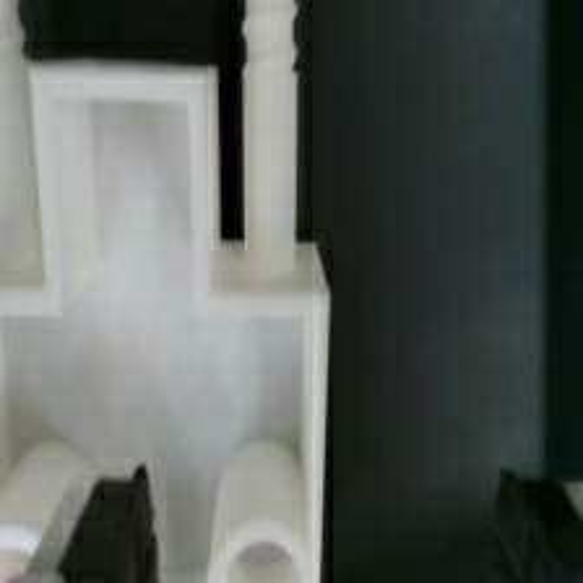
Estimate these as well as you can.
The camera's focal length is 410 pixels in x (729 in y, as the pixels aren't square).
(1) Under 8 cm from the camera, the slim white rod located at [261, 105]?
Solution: No
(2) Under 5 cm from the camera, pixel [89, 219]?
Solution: No
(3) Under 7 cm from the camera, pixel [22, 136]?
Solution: No
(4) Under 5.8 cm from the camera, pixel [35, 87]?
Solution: No
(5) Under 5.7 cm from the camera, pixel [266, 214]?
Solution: No
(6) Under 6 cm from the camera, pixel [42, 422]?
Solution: No
